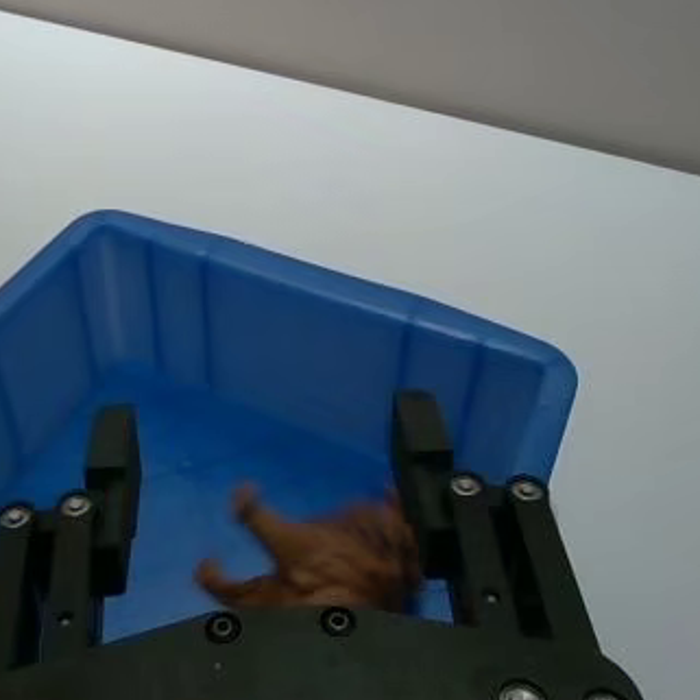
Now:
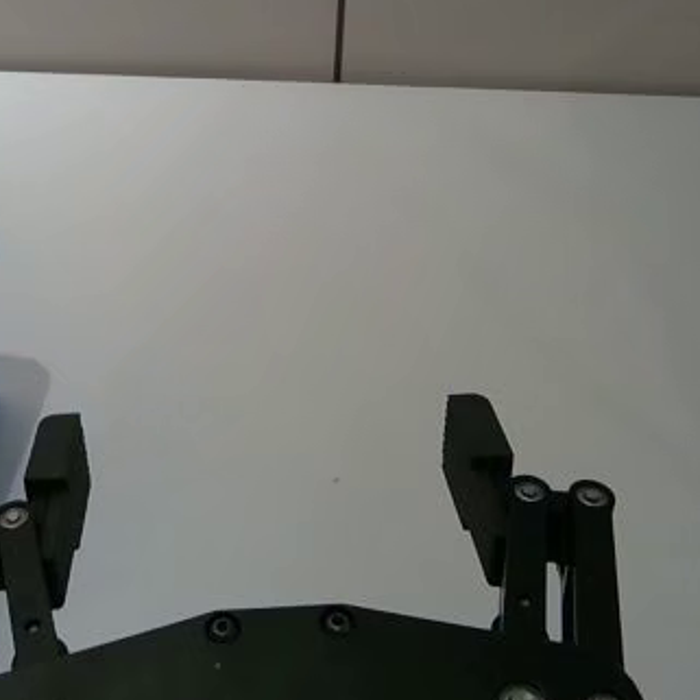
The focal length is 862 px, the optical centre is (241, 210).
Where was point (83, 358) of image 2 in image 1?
[597, 505]
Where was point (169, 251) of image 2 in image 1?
[687, 395]
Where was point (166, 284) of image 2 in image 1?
[688, 437]
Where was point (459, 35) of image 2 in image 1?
out of view
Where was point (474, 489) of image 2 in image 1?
on the gripper
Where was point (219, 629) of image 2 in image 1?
on the gripper
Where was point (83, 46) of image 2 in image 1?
[574, 114]
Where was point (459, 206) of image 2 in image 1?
out of view
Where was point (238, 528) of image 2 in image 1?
out of view
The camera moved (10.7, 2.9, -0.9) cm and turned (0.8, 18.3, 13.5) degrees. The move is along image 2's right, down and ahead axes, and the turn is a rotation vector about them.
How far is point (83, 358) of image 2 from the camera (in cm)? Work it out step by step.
Match in image 1: (597, 505)
Lens distortion: small
With the camera's turn undone = (597, 505) rotated by (-0.8, -18.3, -13.5) degrees = (361, 440)
Disparity in x = 361 − 83 = 278 px
Pixels from centre = 361 − 241 = 120 px
Depth = (focal length × move right − pixels from centre × move ahead) / disparity = (862 × 10.7 − 120 × (-0.9)) / 278 = (9223.4 − (-108)) / 278 = 9331.4 / 278 = 33.6 cm
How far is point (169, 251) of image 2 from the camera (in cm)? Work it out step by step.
Match in image 1: (687, 395)
Lens distortion: small
With the camera's turn undone = (687, 395) rotated by (-0.8, -18.3, -13.5) degrees = (409, 320)
Disparity in x = 409 − 169 = 240 px
Pixels from centre = 409 − 241 = 168 px
Depth = (focal length × move right − pixels from centre × move ahead) / disparity = (862 × 10.7 − 168 × (-0.9)) / 240 = (9223.4 − (-151.2)) / 240 = 9374.6 / 240 = 39.1 cm
